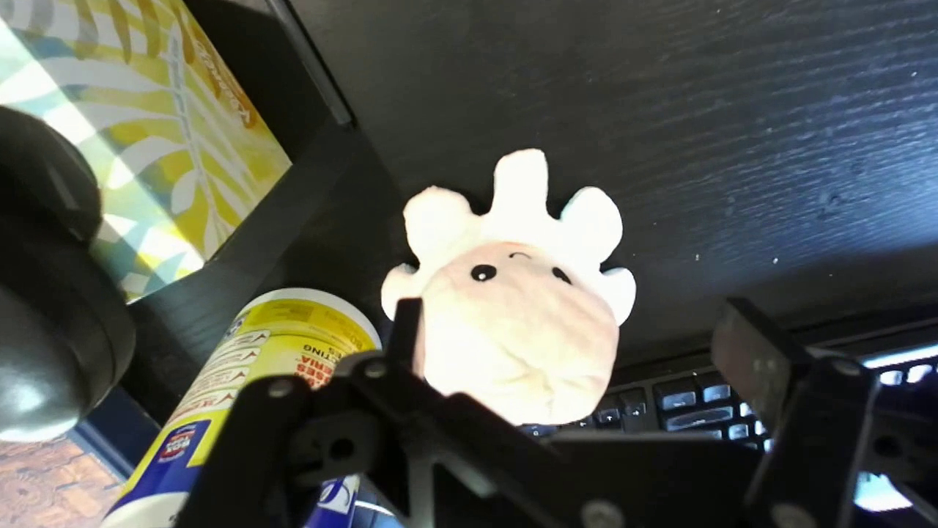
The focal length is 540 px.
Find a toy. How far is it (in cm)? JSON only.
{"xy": [519, 330], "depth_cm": 25.5}
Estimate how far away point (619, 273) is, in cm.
34.7
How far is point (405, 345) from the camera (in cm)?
12.9
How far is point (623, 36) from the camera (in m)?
0.30
